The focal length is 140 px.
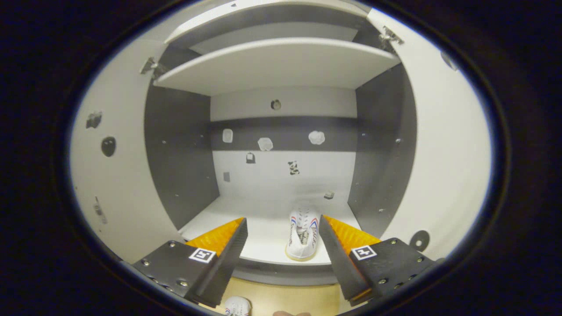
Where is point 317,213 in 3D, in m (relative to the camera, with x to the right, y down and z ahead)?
(0.098, 0.165, 0.354)

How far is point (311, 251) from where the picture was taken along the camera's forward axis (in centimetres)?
22.3

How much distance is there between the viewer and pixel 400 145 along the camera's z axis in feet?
0.61

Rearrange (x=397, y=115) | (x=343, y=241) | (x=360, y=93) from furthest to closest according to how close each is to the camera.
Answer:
(x=360, y=93), (x=397, y=115), (x=343, y=241)

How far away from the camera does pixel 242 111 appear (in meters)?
0.42

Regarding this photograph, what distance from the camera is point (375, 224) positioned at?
239mm

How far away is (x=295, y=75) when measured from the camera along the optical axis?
11.43 inches

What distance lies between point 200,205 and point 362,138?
1.867ft

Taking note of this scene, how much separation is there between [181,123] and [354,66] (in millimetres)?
464

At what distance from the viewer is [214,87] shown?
0.33 m

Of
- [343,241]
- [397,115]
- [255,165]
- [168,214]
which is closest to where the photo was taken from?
[343,241]

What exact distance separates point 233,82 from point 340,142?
0.38m

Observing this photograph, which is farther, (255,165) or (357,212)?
(255,165)

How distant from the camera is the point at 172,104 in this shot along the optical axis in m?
0.26

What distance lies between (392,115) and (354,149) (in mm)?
217

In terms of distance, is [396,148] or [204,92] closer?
[396,148]

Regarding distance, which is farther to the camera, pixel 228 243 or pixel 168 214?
pixel 168 214

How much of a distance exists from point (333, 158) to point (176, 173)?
47.5cm

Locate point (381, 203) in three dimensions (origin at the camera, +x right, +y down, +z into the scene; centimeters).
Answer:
(21.4, 10.3, 23.4)

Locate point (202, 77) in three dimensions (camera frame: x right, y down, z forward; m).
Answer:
(-0.189, -0.227, 0.238)

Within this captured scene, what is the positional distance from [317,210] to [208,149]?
17.13 inches

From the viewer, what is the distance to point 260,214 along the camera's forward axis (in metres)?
0.41

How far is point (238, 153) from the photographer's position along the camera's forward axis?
0.46 m
